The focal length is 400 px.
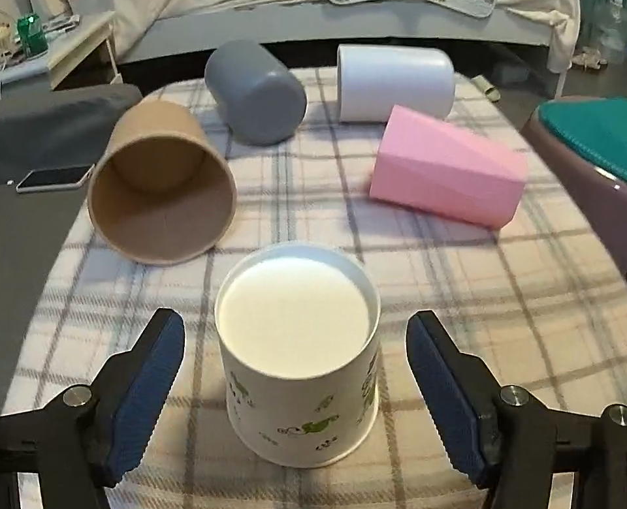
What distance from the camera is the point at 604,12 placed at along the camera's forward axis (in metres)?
1.755

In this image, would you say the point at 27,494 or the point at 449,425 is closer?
the point at 449,425

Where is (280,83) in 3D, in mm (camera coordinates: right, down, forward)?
(-26, -136, 301)

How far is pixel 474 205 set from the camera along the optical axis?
243 mm

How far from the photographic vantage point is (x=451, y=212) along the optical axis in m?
0.255

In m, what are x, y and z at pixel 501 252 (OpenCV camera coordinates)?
(0.124, 0.001, 0.246)

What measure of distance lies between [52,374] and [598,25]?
3.056 meters

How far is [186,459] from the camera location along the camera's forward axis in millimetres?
165

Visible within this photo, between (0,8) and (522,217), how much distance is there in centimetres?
153.7

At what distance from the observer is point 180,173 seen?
29.3cm

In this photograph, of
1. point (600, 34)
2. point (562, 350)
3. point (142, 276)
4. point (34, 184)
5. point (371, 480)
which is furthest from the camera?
point (600, 34)

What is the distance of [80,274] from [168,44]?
1254mm

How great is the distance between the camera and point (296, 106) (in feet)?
1.045

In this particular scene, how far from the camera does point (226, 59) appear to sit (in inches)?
12.88

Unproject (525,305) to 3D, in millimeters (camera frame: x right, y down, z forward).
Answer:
(127, 33, 217)

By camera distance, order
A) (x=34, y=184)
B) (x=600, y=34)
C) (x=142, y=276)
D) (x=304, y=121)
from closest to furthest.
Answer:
(x=142, y=276)
(x=304, y=121)
(x=34, y=184)
(x=600, y=34)

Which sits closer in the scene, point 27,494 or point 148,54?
point 27,494

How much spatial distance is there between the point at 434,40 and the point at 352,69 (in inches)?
59.95

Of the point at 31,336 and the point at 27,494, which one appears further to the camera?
the point at 31,336

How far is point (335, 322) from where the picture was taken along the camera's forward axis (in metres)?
0.125

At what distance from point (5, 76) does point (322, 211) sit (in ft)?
3.115

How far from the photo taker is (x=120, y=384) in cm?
7.9

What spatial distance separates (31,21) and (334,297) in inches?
40.26
